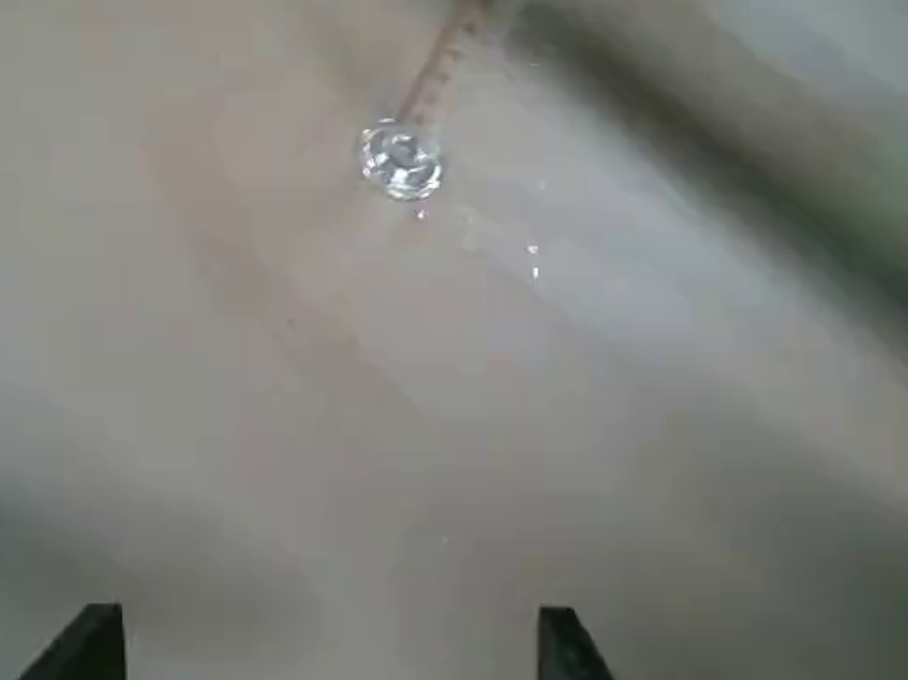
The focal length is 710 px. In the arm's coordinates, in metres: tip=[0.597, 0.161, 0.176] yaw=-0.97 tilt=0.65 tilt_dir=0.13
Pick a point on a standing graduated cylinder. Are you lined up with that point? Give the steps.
Standing graduated cylinder: at (402, 159)
Going straight down, the gripper lands at: (228, 669)
Gap right in the image ≈ 0.083 m
Gap up in the image ≈ 0.313 m
Image right, in the arm's axes = (cos(yaw), sin(yaw)) = (cos(-0.97), sin(-0.97)) = (0.565, -0.825)
Image up, in the arm's axes = (-sin(yaw), cos(yaw)) = (0.825, 0.565)
Move = gap right × image right + gap up × image up = 0.083 × (0.565, -0.825) + 0.313 × (0.825, 0.565) = (0.305, 0.108) m
New position = tip + move = (0.597, 0.161) + (0.305, 0.108) = (0.902, 0.269) m
Length of the move = √(0.305² + 0.108²) = 0.324 m
Lined up (within 0.02 m)? 0.324 ≥ 0.02, so no
